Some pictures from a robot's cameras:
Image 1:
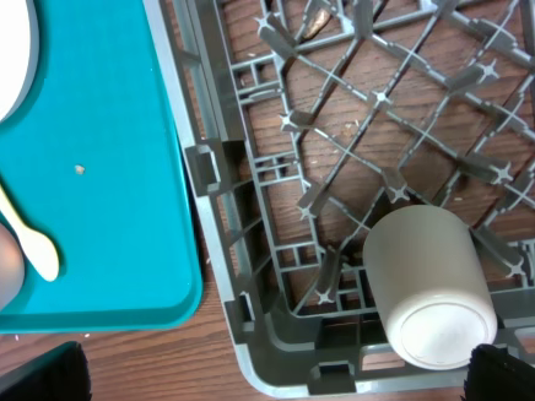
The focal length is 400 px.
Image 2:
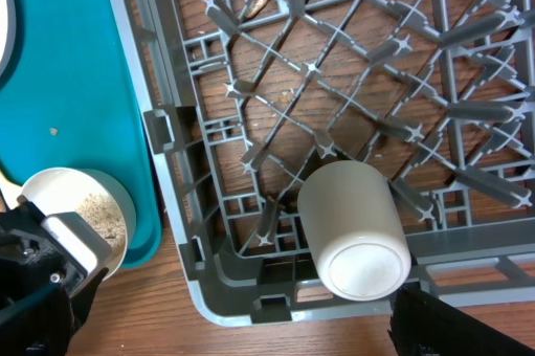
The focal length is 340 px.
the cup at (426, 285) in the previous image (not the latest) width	2.5 inches
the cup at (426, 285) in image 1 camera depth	8.1 inches
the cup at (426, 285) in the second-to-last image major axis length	4.0 inches
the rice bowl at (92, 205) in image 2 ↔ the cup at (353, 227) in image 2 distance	10.2 inches
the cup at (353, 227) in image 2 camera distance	8.0 inches
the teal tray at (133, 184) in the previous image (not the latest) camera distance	13.7 inches
